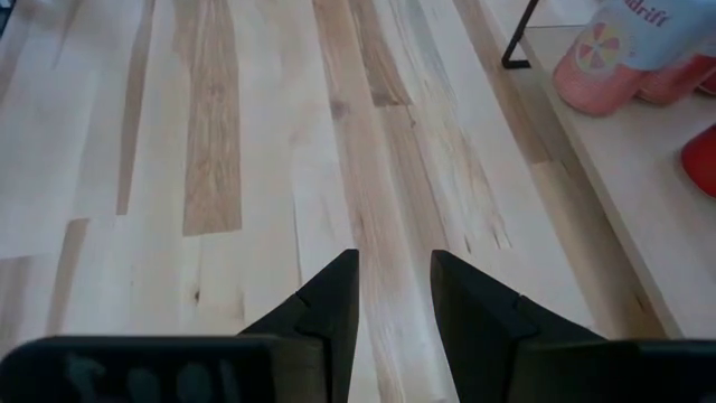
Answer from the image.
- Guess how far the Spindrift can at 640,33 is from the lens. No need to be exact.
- Estimated at 246 millimetres.
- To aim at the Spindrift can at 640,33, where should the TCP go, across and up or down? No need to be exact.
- Move the gripper 180 millimetres right and 79 millimetres up.
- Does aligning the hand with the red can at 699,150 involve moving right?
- yes
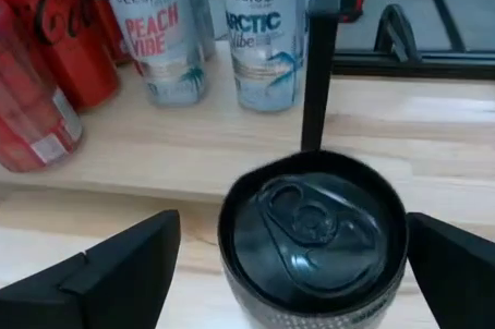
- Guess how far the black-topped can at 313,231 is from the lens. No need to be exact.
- Estimated at 99 millimetres.
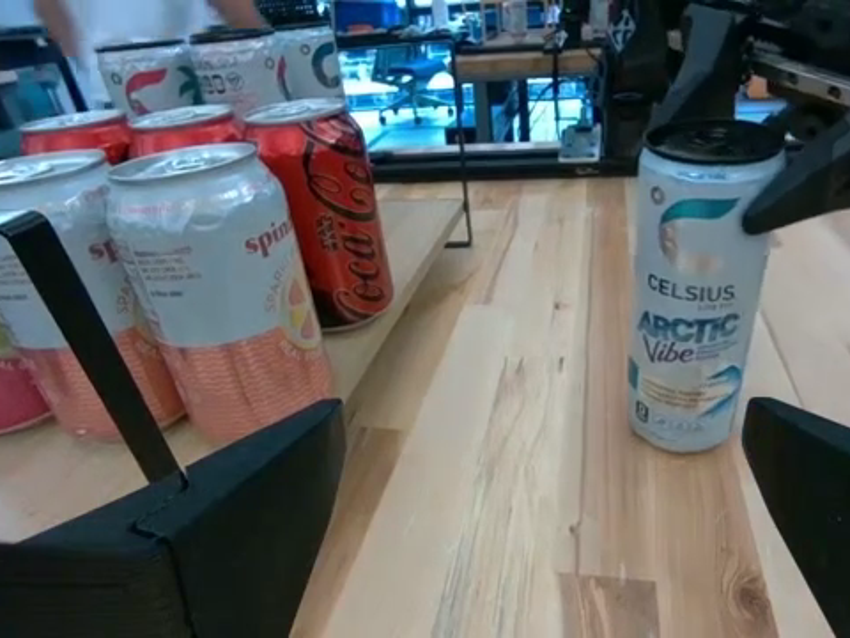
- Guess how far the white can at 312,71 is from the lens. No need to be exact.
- Estimated at 393 millimetres.
